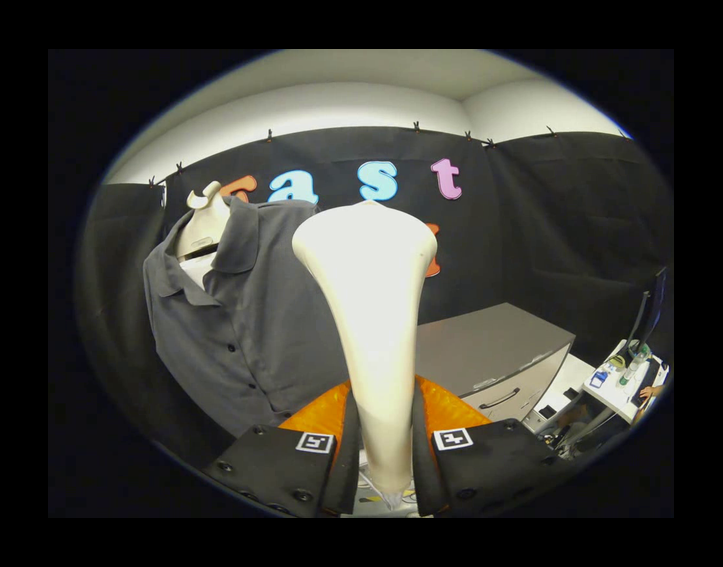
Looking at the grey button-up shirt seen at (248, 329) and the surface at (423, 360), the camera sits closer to the grey button-up shirt seen at (248, 329).
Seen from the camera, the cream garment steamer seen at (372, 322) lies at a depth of 105 mm.
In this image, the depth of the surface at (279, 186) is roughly 784 mm.
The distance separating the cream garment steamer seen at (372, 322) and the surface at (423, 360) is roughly 403 mm.
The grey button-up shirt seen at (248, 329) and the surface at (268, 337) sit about 38 mm from each other.
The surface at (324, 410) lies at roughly 95 mm from the camera.
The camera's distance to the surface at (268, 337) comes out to 316 mm.
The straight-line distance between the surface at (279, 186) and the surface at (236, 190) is 221 mm.
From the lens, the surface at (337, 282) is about 112 mm away.
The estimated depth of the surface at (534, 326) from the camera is 427 mm.
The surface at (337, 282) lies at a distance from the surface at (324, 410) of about 83 mm.
